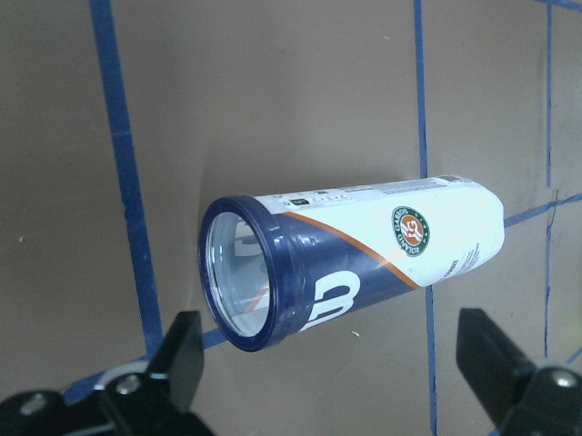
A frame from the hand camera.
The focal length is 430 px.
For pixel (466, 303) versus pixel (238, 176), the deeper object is pixel (466, 303).
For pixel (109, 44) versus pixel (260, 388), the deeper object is pixel (260, 388).
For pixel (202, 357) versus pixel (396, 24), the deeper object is pixel (396, 24).
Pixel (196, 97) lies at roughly 23 centimeters from the camera.
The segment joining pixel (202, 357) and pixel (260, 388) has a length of 14 centimeters.
